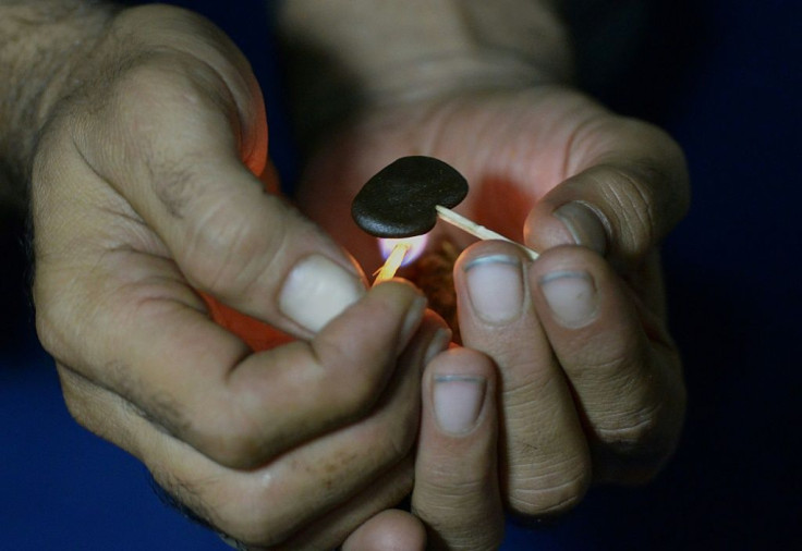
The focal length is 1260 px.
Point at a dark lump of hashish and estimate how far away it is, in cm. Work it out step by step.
Position in the image: (408, 197)
Opposite edges: (354, 220), (461, 174)
Apparent span = √((461 - 354)² + (220 - 174)²) = 116 px
True span ≈ 2.6 cm
Depth = focal length · true span / apparent span = 1260 · 2.6 / 116 = 28.2 cm
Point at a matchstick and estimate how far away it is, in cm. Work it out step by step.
Position in the image: (477, 229)
Opposite edges: (435, 207), (537, 256)
Apparent span = √((537 - 435)² + (256 - 207)²) = 113 px
True span ≈ 2.5 cm
Depth = focal length · true span / apparent span = 1260 · 2.5 / 113 = 27.9 cm
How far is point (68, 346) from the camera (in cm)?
28.2
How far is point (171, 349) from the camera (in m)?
0.262
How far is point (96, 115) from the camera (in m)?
0.283
